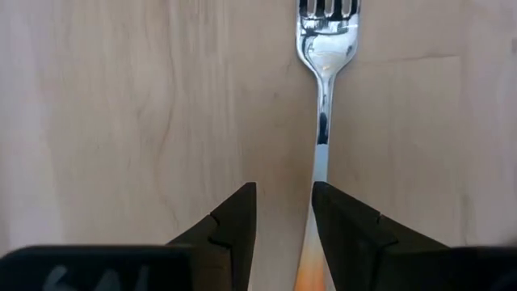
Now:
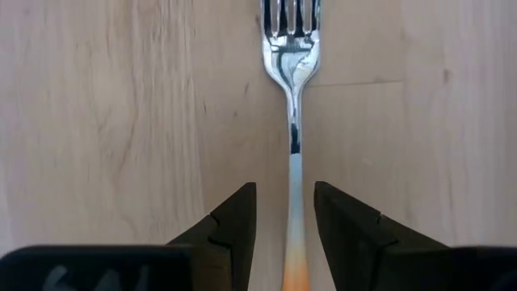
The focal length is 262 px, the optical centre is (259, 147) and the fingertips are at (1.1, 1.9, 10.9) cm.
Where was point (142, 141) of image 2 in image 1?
[181, 126]
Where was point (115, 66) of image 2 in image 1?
[152, 49]
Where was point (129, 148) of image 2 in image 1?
[168, 133]
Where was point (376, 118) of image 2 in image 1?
[426, 98]
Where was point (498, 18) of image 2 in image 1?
out of view
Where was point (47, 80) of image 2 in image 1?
[86, 64]
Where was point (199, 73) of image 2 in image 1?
[236, 57]
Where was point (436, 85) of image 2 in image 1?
[503, 57]
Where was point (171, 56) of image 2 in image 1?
[209, 38]
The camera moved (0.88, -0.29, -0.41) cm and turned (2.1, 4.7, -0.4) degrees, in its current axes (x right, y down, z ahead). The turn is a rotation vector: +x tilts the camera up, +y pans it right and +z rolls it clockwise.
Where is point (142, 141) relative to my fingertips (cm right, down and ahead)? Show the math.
Same point in image 1: (181, 126)
Lens distortion: small
With the camera's turn undone = (181, 126) rotated by (-2.1, -4.7, 0.4) degrees = (157, 135)
Disparity in x = 157 - 142 = 15 px
Pixels from centre = 157 - 259 = -102 px
Depth = (focal length * move right - pixels from centre * move ahead) / disparity = (262 * 0.88 - (-102) * (-0.41)) / 15 = (230.56 - 41.82) / 15 = 188.74 / 15 = 12.6 cm
Right of the camera = (x - centre x) * depth / focal length = (142 - 259) * 12.6 / 262 = -5.6 cm
Down from the camera = (y - centre y) * depth / focal length = (141 - 147) * 12.6 / 262 = -0.3 cm
From the fingertips = (right, down, depth) - fingertips = (-5.6, -0.3, 12.6) - (1.1, 1.9, 10.9) = (-6.7, -2.2, 1.7) cm
Is that point where the fingertips would close? no
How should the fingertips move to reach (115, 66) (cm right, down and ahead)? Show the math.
Same point in image 1: (152, 49)
Lens distortion: small, but the parallax is too slight for a reliable depth
Estimated depth ~ 12.1 cm
Right of the camera = (x - centre x) * depth / focal length = (115 - 259) * 12.1 / 262 = -6.7 cm
Down from the camera = (y - centre y) * depth / focal length = (66 - 147) * 12.1 / 262 = -3.7 cm
From the fingertips = (right, down, depth) - fingertips = (-6.7, -3.7, 12.1) - (1.1, 1.9, 10.9) = (-7.8, -5.6, 1.2) cm
Is that point where the fingertips would close? no
